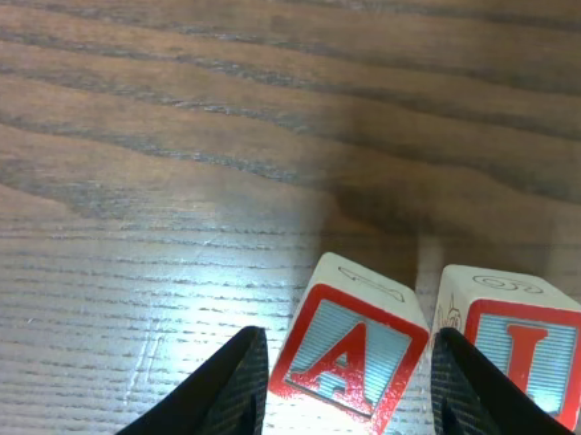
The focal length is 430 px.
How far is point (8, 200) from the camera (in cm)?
12.7
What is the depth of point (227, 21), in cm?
12.1
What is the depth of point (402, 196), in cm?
12.5
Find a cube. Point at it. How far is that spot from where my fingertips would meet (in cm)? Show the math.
Where the fingertips would meet: at (341, 349), depth ≈ 9.5 cm
Cube: at (356, 344), depth ≈ 9.7 cm
Forward = object depth − fingertip depth = 9.7 − 9.5 = 0.2 cm
Right of the fingertips ≈ 0.3 cm
Down from the fingertips ≈ 0.0 cm
Distance = √(forward² + right² + down²) = √(0.2² + 0.3² + 0.0²) = 0.4 cm
